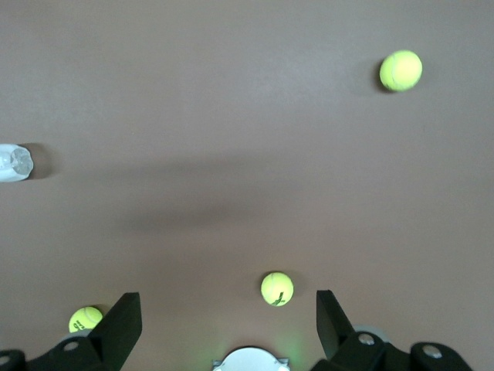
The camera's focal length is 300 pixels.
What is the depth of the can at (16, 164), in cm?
58.4
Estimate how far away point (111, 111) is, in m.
0.593
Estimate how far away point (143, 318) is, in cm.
71.3
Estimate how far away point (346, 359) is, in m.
0.094
